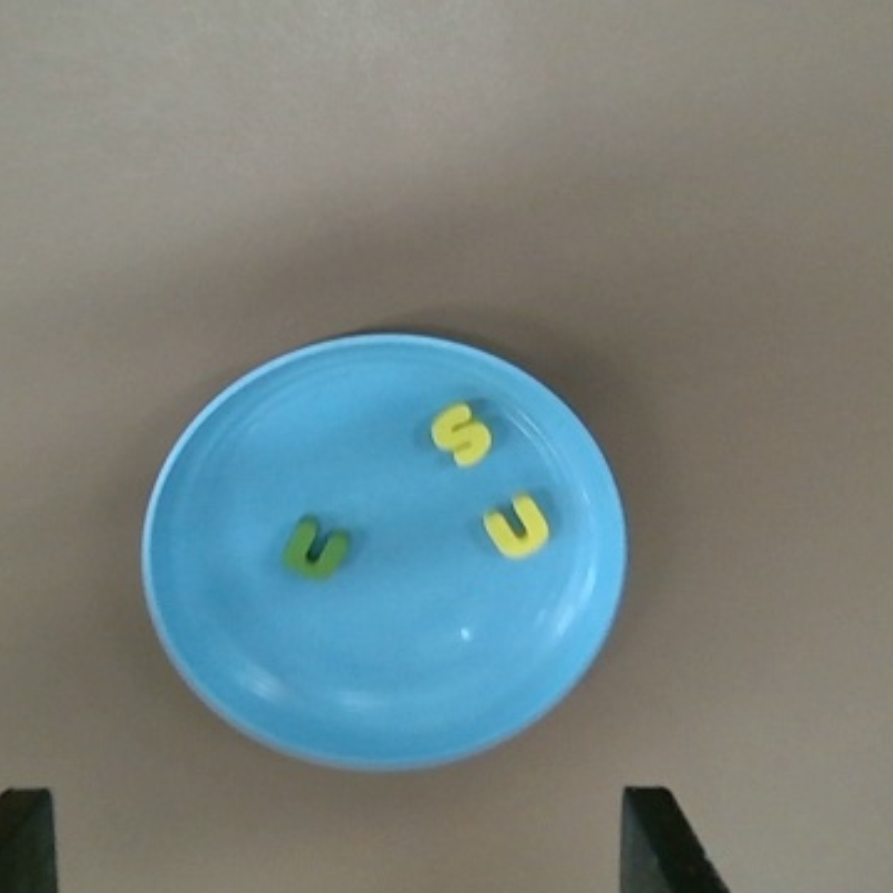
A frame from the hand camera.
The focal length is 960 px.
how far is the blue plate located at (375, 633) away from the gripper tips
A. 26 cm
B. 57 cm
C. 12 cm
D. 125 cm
A

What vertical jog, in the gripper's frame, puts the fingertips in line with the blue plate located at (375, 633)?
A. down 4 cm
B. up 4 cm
A

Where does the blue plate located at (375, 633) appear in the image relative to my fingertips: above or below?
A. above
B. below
A

